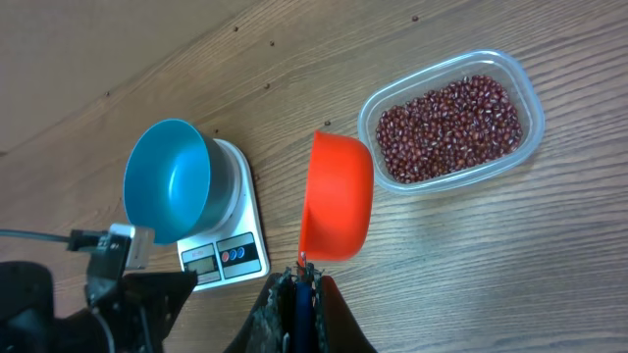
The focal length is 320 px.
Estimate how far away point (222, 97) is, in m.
0.53
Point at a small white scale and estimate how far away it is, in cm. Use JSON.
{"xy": [223, 251], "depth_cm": 46.0}
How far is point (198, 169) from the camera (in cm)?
47.5
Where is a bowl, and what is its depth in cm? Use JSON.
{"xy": [492, 63], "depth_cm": 29.8}
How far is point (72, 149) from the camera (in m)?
0.72
